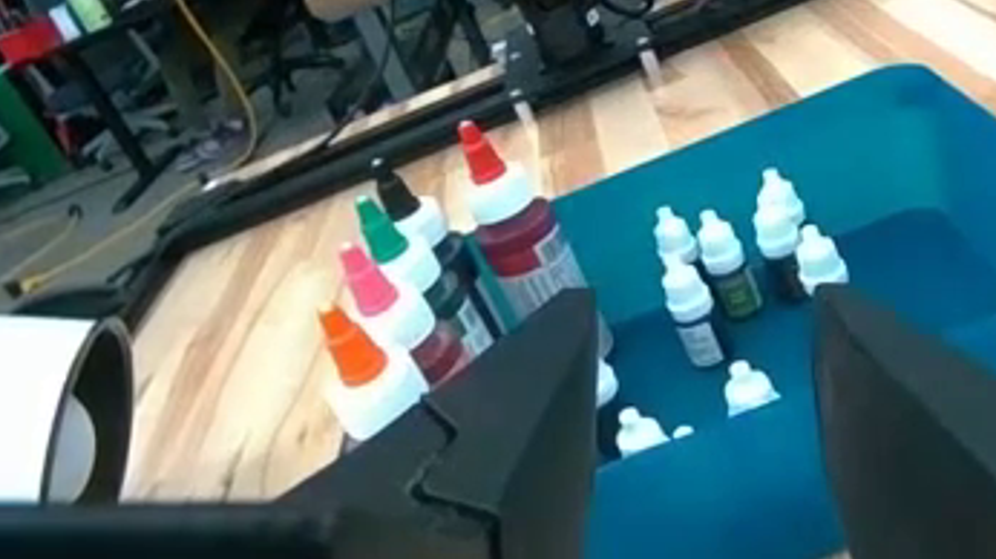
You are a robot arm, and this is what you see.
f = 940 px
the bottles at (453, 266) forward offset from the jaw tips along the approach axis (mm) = 242
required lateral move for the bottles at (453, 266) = left
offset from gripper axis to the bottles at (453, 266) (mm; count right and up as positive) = -80, -108
